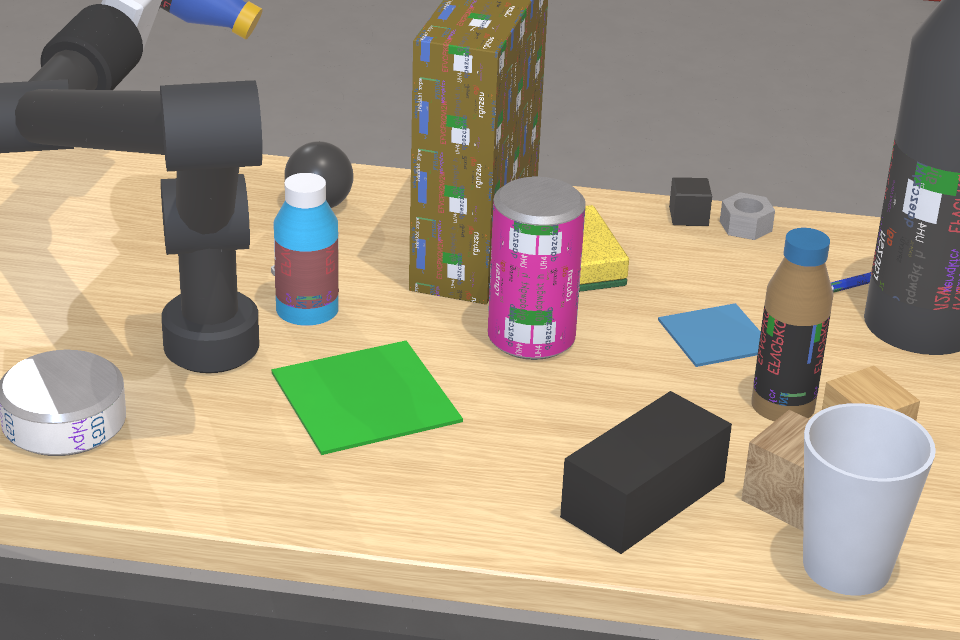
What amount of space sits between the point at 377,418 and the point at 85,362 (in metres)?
0.206

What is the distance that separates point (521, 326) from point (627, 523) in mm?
223

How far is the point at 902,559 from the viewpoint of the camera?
4.051 feet

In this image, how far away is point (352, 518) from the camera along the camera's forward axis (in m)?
1.250

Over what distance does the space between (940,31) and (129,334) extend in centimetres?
62.3

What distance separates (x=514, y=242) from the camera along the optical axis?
1.357m

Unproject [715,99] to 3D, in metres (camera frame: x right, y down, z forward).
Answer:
(0.454, -0.425, 3.685)

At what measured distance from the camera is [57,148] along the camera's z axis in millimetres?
1445

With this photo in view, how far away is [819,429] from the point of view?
1198 mm

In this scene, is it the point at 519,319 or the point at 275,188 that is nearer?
the point at 519,319

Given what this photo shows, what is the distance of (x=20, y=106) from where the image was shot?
4.632 ft

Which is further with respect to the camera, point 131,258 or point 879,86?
point 879,86

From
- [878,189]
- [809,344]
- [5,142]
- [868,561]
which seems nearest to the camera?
[868,561]

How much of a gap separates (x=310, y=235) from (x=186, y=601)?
0.460m

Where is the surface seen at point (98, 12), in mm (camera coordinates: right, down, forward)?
(-303, -244, 1518)

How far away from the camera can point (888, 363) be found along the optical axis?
1.424m

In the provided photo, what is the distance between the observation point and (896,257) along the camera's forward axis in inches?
55.49
